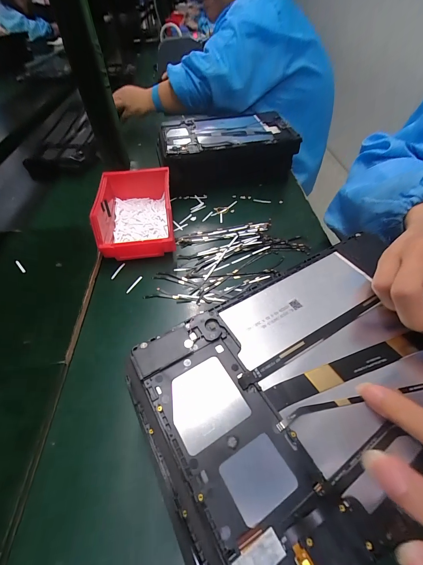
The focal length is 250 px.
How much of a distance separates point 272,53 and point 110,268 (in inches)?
24.66

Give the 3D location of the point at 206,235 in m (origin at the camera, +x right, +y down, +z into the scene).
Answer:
(-0.007, -0.076, 0.412)

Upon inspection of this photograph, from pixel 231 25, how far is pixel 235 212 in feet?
1.55

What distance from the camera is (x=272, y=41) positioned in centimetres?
57.5

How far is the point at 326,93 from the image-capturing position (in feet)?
2.37

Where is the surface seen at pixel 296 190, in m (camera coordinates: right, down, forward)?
(0.160, -0.173, 0.478)

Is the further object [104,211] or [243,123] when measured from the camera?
[243,123]

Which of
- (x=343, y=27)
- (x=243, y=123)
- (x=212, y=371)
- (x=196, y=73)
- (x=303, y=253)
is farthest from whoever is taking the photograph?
(x=343, y=27)

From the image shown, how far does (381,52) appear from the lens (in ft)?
2.49

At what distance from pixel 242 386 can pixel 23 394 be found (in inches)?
9.05

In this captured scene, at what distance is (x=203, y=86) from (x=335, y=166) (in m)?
0.58

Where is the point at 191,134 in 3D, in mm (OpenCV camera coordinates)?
(-37, -279, 478)

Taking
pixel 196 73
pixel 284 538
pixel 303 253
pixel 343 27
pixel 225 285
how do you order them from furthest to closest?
1. pixel 343 27
2. pixel 196 73
3. pixel 303 253
4. pixel 225 285
5. pixel 284 538

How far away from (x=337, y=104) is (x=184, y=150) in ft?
2.09

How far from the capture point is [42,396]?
9.85 inches

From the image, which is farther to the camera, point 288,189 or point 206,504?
point 288,189

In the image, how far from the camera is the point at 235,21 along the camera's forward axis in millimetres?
569

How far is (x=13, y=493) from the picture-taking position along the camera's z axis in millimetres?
202

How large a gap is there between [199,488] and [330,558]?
6.2 centimetres

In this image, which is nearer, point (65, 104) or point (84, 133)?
point (84, 133)

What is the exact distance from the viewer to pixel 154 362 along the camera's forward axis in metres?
0.16

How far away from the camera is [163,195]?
0.43 m

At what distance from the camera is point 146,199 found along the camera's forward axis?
0.43 m
